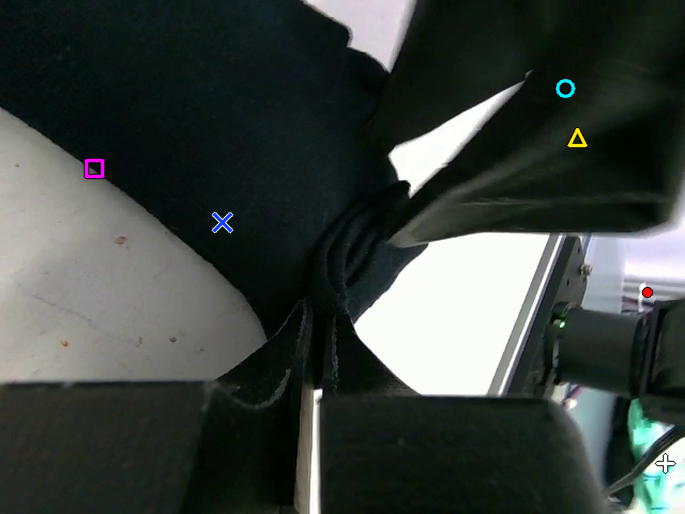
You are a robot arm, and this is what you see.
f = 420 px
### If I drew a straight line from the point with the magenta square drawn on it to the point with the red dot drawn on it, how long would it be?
71.8 cm or so.

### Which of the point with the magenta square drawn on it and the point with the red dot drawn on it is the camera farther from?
I think the point with the red dot drawn on it.

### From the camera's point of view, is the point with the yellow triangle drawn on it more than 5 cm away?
Yes.

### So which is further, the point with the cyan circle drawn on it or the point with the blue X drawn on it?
Probably the point with the blue X drawn on it.

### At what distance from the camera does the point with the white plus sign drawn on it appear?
Close to 60.0 cm.

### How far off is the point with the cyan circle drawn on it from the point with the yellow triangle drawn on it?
Just about 1.4 cm.

